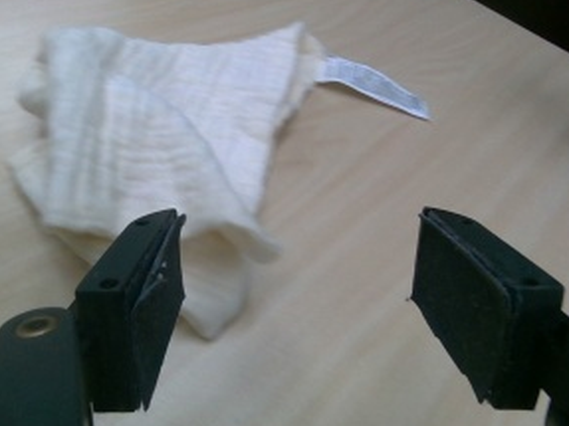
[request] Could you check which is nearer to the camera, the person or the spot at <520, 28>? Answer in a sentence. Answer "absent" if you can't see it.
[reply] absent
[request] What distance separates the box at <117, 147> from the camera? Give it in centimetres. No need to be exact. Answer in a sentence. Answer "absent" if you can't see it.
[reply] absent
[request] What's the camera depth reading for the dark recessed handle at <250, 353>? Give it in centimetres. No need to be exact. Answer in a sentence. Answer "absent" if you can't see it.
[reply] absent
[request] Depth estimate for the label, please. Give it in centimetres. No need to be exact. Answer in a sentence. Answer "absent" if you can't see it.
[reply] The distance from the camera to the label is 34 cm.
